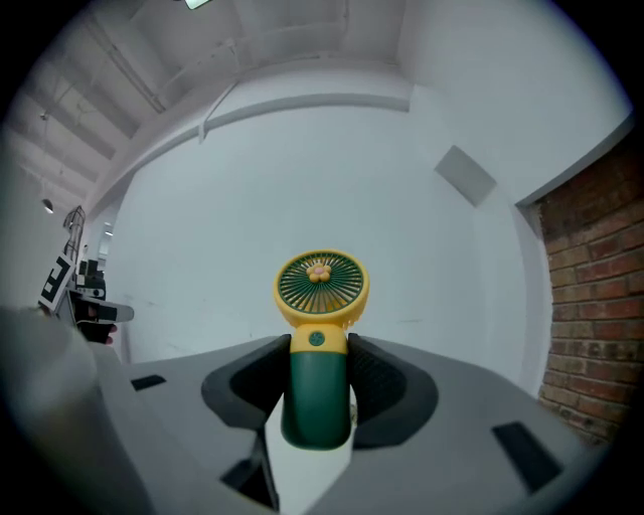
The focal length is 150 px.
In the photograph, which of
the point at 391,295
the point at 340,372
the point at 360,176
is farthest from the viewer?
the point at 360,176

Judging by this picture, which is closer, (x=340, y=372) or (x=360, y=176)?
(x=340, y=372)

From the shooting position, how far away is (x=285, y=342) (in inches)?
3.76

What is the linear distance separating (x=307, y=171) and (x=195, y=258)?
1.698 feet

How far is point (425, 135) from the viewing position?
1.695 ft

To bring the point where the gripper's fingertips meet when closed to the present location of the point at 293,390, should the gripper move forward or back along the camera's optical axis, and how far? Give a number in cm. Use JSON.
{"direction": "back", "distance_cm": 3.0}

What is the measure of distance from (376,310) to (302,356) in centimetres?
35.1

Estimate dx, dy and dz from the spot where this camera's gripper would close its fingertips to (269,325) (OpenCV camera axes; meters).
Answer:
(-0.143, 0.134, 0.294)

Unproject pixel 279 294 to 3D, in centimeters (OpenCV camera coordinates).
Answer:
(-3.2, 2.6, 11.0)

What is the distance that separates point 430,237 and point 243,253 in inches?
23.57

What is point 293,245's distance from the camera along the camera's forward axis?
44.6cm

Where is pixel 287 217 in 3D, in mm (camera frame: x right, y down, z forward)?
(-111, -134, 467)

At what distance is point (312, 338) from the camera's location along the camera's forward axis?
0.310ft

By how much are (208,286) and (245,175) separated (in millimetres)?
439

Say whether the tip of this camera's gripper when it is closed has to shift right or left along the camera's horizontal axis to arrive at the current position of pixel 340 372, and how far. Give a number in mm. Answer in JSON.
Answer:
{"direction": "right", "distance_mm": 19}

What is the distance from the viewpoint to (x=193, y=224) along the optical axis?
0.496 m

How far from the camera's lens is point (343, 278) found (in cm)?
11.4

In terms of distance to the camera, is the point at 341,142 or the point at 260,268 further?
the point at 341,142

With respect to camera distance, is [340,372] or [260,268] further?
[260,268]

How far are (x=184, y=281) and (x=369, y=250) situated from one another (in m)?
0.658

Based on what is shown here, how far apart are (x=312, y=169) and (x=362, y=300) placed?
538 mm

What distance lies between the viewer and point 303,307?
0.105 m

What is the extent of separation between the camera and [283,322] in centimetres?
40.0

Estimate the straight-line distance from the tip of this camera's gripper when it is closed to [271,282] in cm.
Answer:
35.1

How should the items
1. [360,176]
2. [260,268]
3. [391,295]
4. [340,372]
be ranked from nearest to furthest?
[340,372] < [391,295] < [260,268] < [360,176]

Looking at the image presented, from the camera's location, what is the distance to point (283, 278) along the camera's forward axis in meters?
0.117

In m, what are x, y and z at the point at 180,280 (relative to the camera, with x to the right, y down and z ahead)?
(-0.537, 0.077, 0.451)
